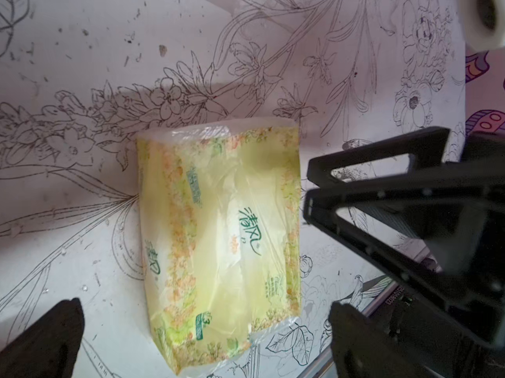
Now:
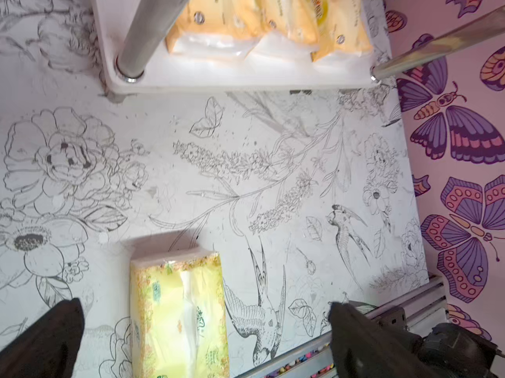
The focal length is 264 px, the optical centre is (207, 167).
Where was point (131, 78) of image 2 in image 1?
out of view
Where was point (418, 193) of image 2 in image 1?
[469, 79]
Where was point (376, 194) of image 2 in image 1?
[414, 101]
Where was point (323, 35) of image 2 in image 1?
out of view
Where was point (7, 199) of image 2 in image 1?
out of view
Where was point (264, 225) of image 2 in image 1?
hidden
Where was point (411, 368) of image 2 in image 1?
on the gripper
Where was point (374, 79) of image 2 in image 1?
out of view
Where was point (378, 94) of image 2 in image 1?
out of view
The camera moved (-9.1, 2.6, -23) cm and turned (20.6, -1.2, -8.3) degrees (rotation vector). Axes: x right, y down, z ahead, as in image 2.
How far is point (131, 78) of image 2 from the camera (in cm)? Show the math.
Same point in image 1: out of view, so can't triangulate
Depth ≈ 25.3 cm
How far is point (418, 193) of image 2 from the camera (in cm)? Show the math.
Same point in image 1: (469, 79)
Lens distortion: small
Without the rotation = (469, 79) rotated by (-20.6, 1.2, 8.3) degrees = (476, 214)
Disparity in x = 476 − 418 = 58 px
Pixels from centre = 476 − 207 = 269 px
Depth = (focal length × move right − pixels from centre × move ahead) ÷ disparity = (264 × (-9.1) − 269 × (-23)) ÷ 58 = (-2402.4 − (-6187)) ÷ 58 = 3784.6 ÷ 58 = 65.3 cm
